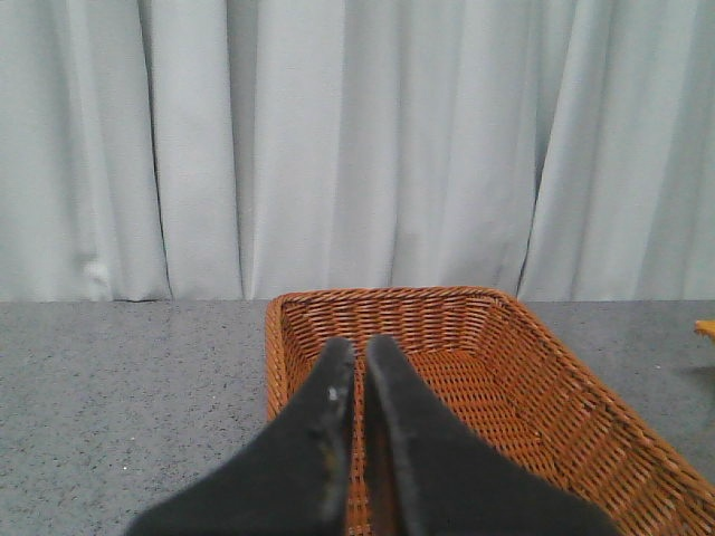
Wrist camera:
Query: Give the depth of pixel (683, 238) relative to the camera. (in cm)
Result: 72.4 centimeters.
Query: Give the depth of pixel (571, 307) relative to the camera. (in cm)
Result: 70.5 centimeters.
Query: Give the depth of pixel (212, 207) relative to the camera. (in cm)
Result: 60.5 centimeters.
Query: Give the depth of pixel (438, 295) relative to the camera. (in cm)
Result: 54.4 centimeters.
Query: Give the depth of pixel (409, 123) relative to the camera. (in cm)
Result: 64.0 centimeters.
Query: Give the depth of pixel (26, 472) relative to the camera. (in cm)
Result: 38.1 centimeters.
